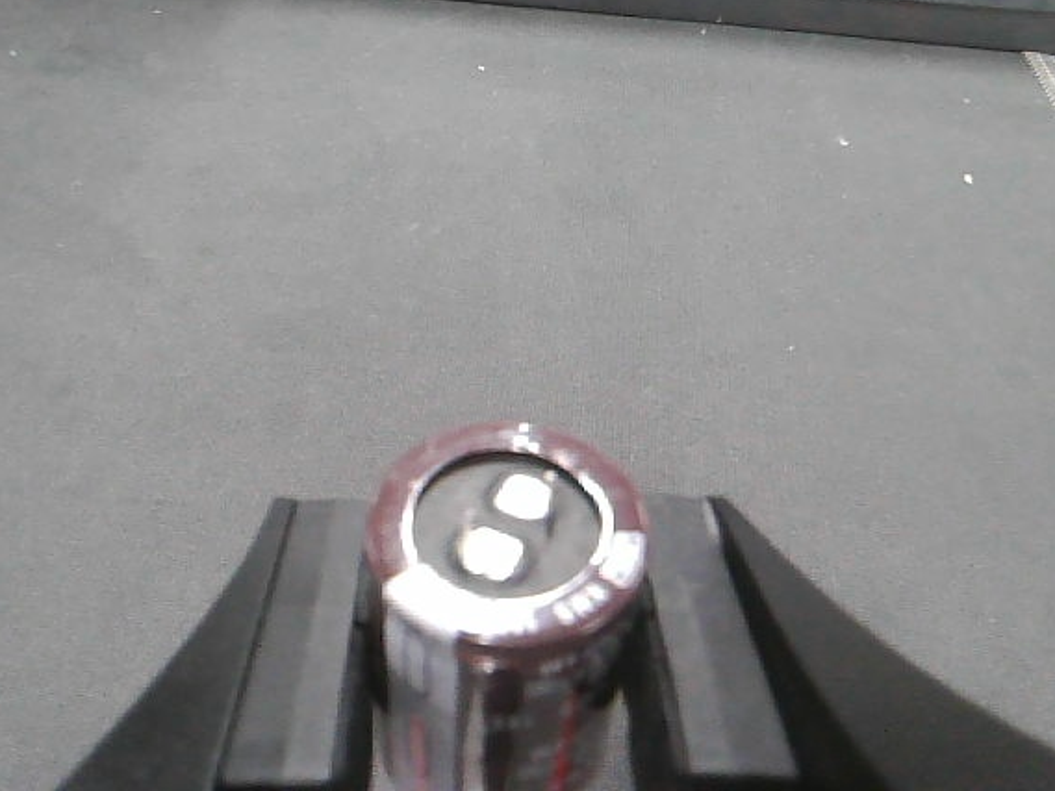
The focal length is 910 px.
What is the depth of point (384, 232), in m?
0.644
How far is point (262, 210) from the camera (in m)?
0.654
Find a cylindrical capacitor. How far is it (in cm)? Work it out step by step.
Position in the image: (505, 530)
Edge pixels: (373, 607), (635, 607)
Span in pixels = 635 - 373 = 262 px
Actual span ≈ 2.6 cm
Distance from the camera = focal length × actual span / span in pixels = 910 × 2.6 / 262 = 9.0 cm
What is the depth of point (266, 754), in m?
0.072
